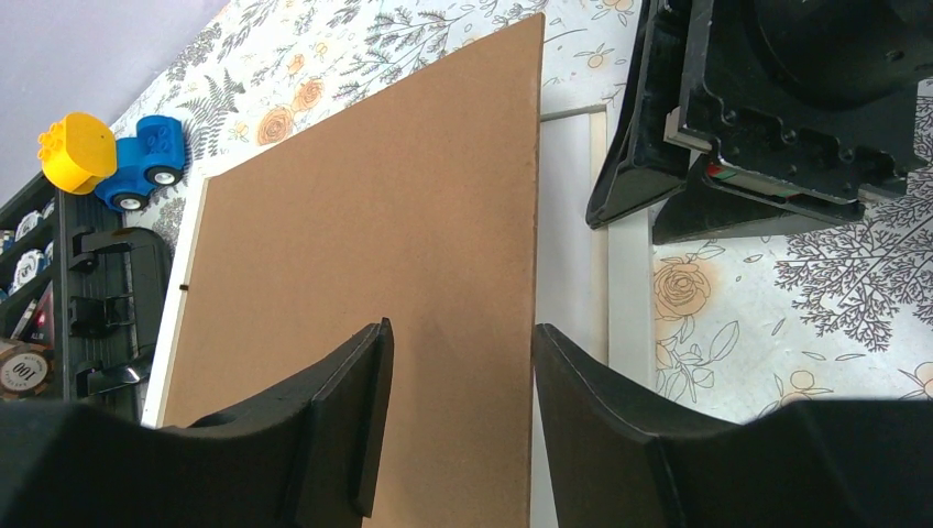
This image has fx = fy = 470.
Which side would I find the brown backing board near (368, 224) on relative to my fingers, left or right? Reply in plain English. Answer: left
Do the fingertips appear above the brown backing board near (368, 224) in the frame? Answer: No.
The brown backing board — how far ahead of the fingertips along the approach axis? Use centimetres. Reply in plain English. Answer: The brown backing board: 9.7 centimeters.
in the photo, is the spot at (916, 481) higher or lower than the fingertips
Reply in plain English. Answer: The spot at (916, 481) is lower in the photo.
